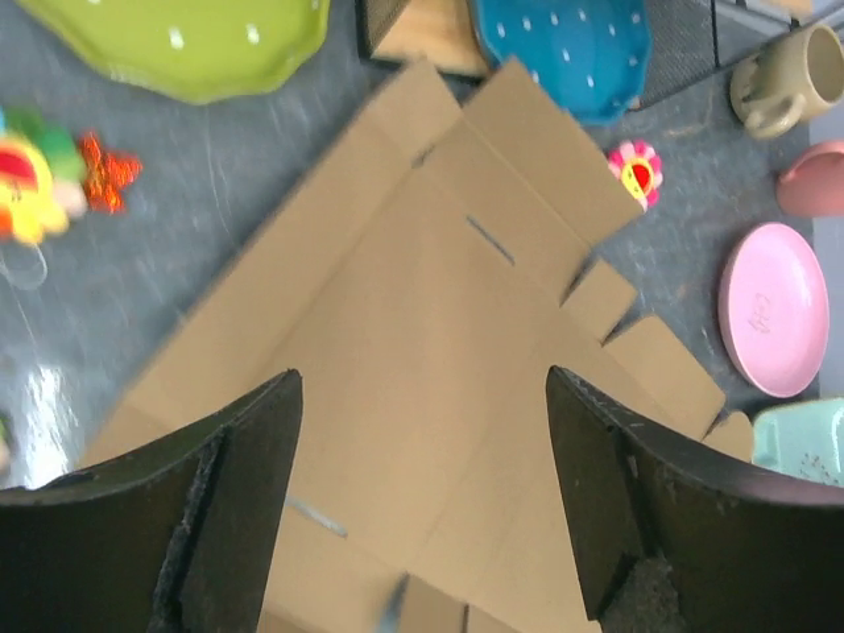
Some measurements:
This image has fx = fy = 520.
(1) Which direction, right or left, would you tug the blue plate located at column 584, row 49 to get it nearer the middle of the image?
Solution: left
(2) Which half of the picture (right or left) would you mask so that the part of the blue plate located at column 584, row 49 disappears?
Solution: right
